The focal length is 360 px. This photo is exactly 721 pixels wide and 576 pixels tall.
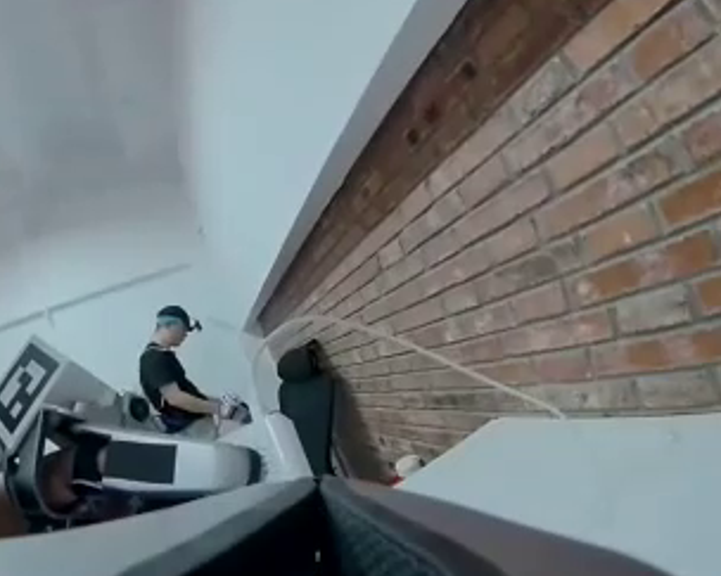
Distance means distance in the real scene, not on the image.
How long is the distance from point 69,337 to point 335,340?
2346 mm

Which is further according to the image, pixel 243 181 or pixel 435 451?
pixel 243 181

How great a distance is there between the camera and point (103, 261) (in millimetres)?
2531

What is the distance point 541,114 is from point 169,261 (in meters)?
2.94

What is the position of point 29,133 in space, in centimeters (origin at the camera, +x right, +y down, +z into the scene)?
(-234.0, -116.5, 183.7)

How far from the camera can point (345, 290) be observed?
4.168 feet

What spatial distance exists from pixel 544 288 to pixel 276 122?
32.38 inches

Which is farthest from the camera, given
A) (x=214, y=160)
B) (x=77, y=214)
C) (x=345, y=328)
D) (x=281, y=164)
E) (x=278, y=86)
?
(x=77, y=214)

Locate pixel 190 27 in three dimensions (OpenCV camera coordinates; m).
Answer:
(-0.803, -1.318, 1.439)

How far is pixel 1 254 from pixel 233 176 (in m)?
2.54

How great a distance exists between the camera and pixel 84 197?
2575mm

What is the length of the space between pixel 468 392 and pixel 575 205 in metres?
0.51

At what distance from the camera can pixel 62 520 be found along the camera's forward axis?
0.13m

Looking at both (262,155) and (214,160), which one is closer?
(262,155)

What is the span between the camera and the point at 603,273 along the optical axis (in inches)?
19.41

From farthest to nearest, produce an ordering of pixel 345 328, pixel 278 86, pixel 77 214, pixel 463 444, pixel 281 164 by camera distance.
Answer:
1. pixel 77 214
2. pixel 345 328
3. pixel 281 164
4. pixel 278 86
5. pixel 463 444

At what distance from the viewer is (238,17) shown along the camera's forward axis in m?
0.95

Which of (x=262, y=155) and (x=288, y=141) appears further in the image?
(x=262, y=155)

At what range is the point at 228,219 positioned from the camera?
1.87m

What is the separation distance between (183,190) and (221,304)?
112.5 cm

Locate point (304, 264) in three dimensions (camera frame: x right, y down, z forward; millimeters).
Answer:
(-236, -102, 1502)

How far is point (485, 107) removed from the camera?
57.7cm

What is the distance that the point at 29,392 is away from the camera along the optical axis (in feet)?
0.52
